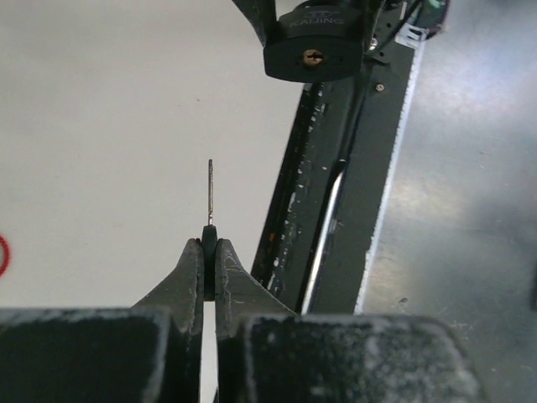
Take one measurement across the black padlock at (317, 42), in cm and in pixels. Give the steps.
Real size ~ 5.5 cm
Endpoints: (266, 42), (365, 42)
Apparent size = 365 - 266 = 99 px
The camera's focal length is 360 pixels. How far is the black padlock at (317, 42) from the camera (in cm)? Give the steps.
Distance = focal length * real size / apparent size = 360 * 5.5 / 99 = 20.0 cm
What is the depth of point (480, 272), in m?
0.494
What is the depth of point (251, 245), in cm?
42.0
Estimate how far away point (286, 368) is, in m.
0.031
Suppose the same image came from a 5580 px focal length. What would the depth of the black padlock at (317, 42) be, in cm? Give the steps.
Distance = focal length * real size / apparent size = 5580 * 5.5 / 99 = 310.0 cm
